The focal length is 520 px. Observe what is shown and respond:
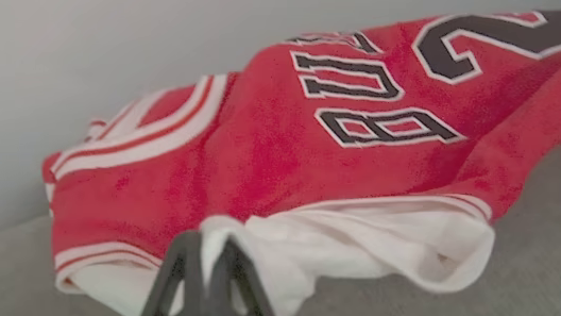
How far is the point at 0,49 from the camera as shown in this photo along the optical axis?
0.273m

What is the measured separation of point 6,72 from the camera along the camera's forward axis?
0.284 meters

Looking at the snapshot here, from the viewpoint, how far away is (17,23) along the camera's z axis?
274 mm

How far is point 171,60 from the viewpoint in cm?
32.8

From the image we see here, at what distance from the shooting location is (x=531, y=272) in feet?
0.843

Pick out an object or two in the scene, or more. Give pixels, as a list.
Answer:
- garment [282,142]

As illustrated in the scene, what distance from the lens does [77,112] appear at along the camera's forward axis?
32.4 centimetres
